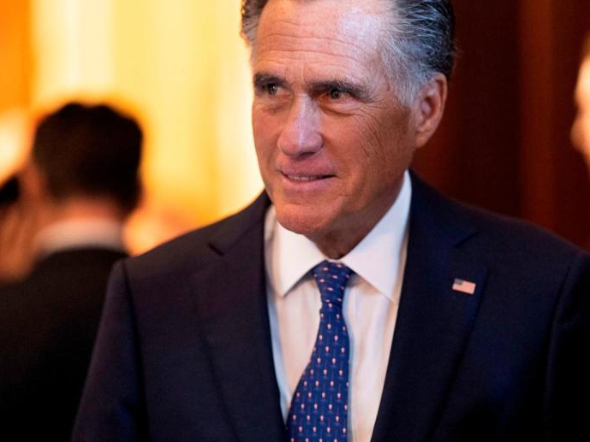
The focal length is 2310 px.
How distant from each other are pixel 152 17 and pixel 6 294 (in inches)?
144

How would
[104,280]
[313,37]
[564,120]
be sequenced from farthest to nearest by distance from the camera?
[564,120] > [104,280] > [313,37]

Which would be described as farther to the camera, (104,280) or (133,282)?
(104,280)

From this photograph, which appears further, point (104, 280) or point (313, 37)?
point (104, 280)

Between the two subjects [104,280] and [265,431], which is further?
[104,280]

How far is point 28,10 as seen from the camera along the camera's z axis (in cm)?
884

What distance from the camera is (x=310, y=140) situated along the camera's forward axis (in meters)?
3.91

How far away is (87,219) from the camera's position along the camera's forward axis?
5.78 metres

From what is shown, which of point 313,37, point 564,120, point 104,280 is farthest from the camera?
point 564,120

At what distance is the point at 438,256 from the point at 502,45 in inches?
191

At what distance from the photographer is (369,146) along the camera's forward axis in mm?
4048

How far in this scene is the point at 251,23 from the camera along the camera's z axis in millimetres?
4285

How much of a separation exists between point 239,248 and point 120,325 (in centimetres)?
29

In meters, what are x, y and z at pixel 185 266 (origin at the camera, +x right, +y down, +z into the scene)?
(-0.21, 0.09, 4.35)

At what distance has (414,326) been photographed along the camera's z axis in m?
4.08

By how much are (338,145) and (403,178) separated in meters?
0.52

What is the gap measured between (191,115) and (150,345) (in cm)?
491

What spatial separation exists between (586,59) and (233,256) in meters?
4.09

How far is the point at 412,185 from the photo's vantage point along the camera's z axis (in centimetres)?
451

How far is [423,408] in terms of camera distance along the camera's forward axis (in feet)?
13.0

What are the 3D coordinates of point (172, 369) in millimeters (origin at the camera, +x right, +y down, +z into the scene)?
(-218, 266, 4123)

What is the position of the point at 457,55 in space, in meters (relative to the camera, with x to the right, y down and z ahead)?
(0.32, -0.33, 4.55)

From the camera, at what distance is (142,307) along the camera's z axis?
4229 mm
